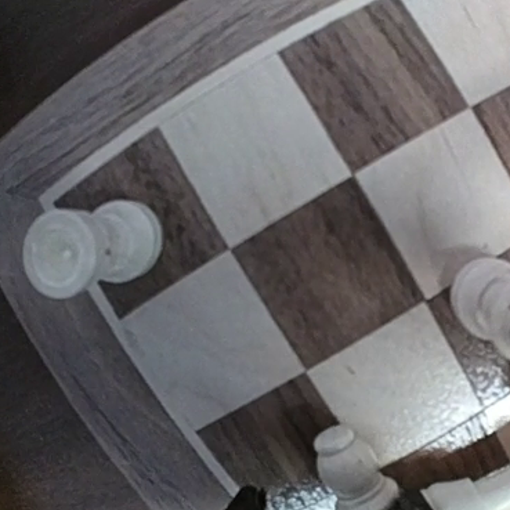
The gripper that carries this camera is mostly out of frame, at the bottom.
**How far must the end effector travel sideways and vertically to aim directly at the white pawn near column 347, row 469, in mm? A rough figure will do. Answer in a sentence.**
Pointing the fingers straight at the white pawn near column 347, row 469 calls for a shift of 4 millimetres right and 7 millimetres up.

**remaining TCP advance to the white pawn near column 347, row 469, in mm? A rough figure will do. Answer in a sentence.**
To be level with the white pawn near column 347, row 469, the gripper must still advance 6 millimetres.

